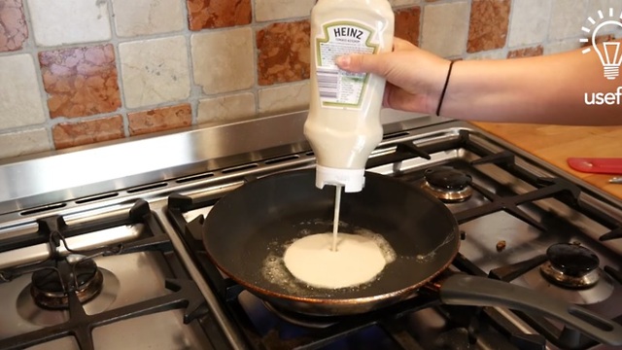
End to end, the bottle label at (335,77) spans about 8.5 cm.
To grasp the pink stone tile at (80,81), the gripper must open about 8.4 cm.
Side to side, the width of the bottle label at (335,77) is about 5.7 cm.
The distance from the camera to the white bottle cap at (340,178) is 97.6 cm.
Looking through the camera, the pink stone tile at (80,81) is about 109.9 cm away.
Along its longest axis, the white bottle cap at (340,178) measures 5.0 cm.
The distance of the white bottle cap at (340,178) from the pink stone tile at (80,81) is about 33.0 cm.
